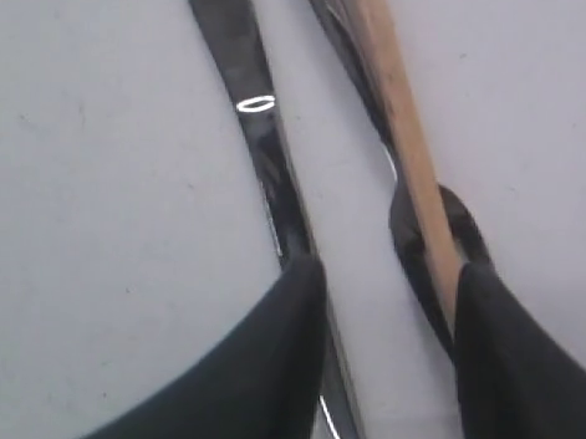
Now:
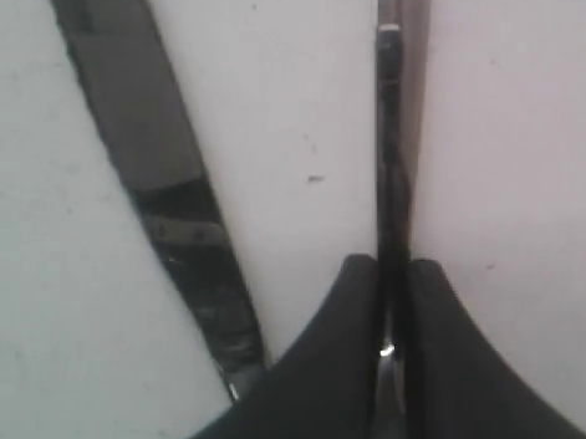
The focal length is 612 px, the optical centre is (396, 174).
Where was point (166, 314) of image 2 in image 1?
[202, 80]
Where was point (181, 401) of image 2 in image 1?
[211, 154]
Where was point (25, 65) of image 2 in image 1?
out of view
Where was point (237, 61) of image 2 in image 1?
out of view
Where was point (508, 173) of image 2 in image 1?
out of view
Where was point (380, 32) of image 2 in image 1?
out of view
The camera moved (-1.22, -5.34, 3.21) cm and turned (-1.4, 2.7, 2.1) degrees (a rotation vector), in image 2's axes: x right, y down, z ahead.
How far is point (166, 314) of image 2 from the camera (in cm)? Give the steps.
Match in image 1: (202, 80)
Lens distortion: small
Corrected for the turn = (202, 80) rotated by (1.4, -2.7, -2.1) degrees = (165, 71)
Shift in y = 71 - 314 = -243 px
Pixels from centre = 71 - 174 = -103 px
Depth = (focal length × move down - pixels from centre × move ahead) / shift = (612 × (-5.34) - (-103) × 3.21) / (-243) = (-3268.08 - (-330.63)) / (-243) = -2937.45 / (-243) = 12.1 cm
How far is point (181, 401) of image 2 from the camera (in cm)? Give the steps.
Match in image 1: (211, 154)
Lens distortion: small
Corrected for the turn = (211, 154) rotated by (1.4, -2.7, -2.1) degrees = (178, 146)
Shift in y = 146 - 401 = -255 px
Pixels from centre = 146 - 174 = -28 px
Depth = (focal length × move down - pixels from centre × move ahead) / shift = (612 × (-5.34) - (-28) × 3.21) / (-255) = (-3268.08 - (-89.88)) / (-255) = -3178.2 / (-255) = 12.5 cm
